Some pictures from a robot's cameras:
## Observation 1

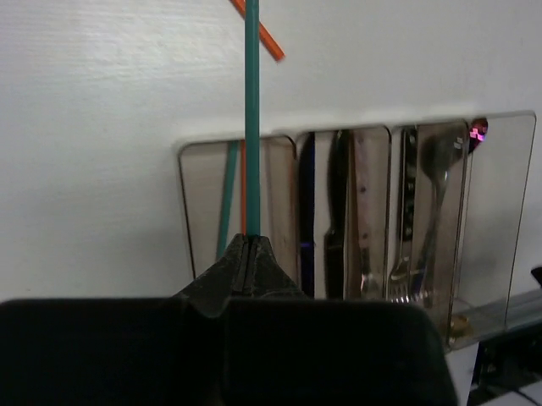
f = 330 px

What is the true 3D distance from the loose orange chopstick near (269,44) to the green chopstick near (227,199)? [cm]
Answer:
Around 12.8cm.
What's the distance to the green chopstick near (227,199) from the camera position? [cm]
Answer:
Around 28.2cm.
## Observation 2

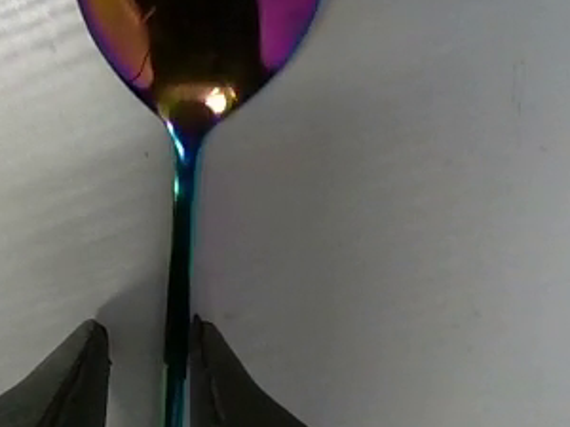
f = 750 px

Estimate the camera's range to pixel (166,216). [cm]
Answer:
Around 13.7cm.
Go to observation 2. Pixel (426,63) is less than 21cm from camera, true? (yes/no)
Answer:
Yes.
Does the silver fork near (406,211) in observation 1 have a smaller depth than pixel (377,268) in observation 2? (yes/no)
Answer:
No.
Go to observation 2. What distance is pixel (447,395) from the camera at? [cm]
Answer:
Around 15.4cm.
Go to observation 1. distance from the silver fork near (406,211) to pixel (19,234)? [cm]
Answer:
Around 33.8cm.
